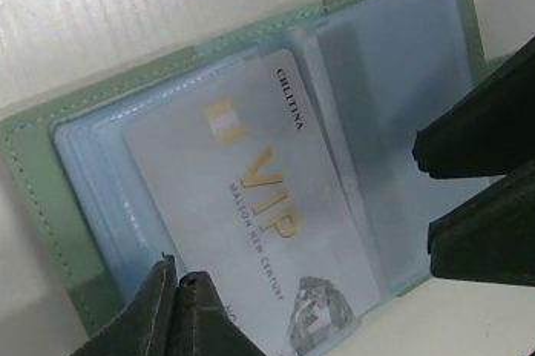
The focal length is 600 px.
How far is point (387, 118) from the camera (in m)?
0.191
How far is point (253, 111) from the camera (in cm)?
17.2
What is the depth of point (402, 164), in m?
0.197
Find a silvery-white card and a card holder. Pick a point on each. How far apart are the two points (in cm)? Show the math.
Silvery-white card: pixel (233, 160), depth ≈ 17.0 cm
Card holder: pixel (384, 52), depth ≈ 18.8 cm
Gap in the image plane ≈ 5.9 cm
Depth gap = 18.8 - 17.0 = 1.8 cm
Distance = sqrt(gap in the image plane^2 + depth gap^2) = sqrt(5.9^2 + 1.8^2) = 6.2 cm
